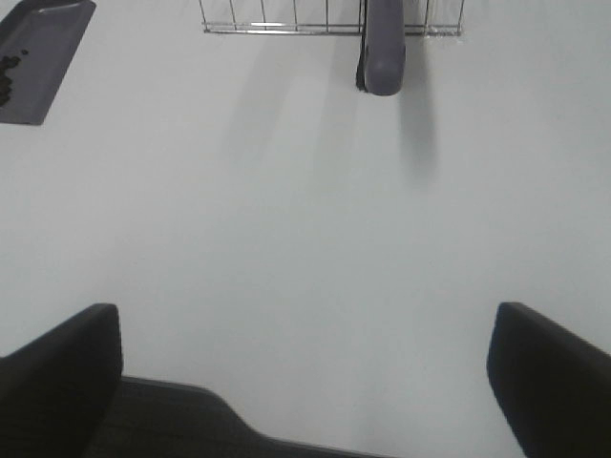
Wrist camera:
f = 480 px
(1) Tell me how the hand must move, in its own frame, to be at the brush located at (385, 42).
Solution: right by 5.7 cm; up by 6.4 cm; forward by 23.1 cm
